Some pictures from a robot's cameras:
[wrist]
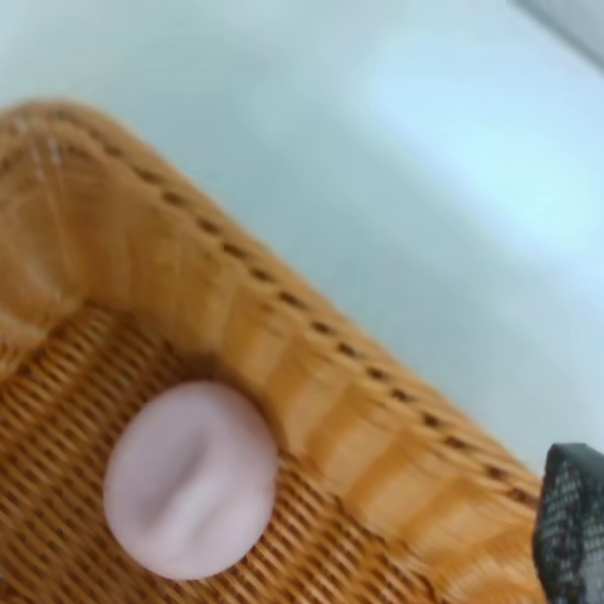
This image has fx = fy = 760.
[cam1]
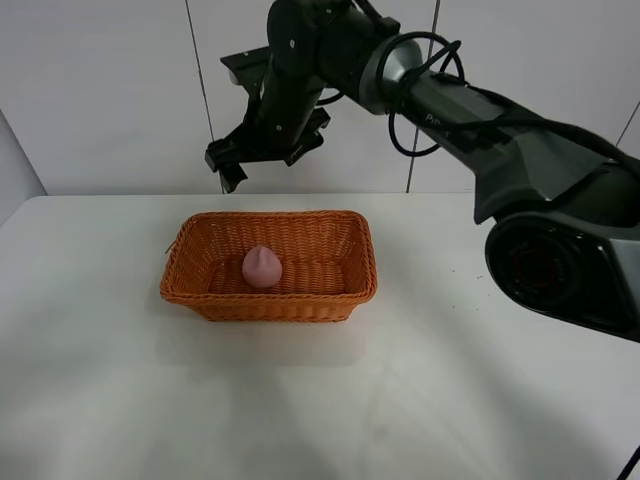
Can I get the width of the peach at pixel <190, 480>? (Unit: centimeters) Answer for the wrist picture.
7.1
